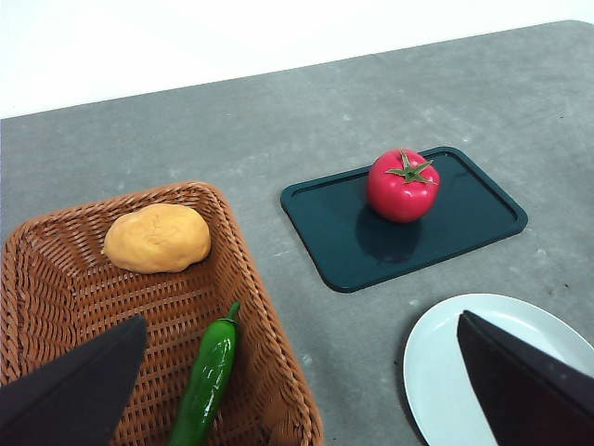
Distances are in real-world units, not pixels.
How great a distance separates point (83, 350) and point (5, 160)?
22.68 inches

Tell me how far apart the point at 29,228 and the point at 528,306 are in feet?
1.572

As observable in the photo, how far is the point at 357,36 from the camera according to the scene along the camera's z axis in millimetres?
785

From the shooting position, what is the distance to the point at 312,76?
29.46 inches

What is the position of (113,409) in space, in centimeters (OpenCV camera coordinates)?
(-4.7, 4.6, 10.5)

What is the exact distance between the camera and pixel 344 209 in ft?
1.701

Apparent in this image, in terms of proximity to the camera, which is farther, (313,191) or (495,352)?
(313,191)

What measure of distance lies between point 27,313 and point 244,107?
435 mm

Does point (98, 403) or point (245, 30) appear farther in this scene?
point (245, 30)

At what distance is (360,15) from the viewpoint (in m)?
0.757

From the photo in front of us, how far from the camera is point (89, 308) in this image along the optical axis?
0.398 meters

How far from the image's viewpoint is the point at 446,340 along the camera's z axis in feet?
1.311

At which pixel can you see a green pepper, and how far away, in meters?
(210, 376), 0.328 meters

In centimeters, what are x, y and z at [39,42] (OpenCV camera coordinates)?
(-35.5, -24.3, 56.6)

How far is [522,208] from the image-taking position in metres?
0.526

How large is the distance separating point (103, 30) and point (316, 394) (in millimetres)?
555

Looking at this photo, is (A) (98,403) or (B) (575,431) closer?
(B) (575,431)

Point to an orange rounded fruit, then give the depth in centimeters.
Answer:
(157, 237), 38.4 centimeters

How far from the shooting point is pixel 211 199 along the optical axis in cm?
43.2
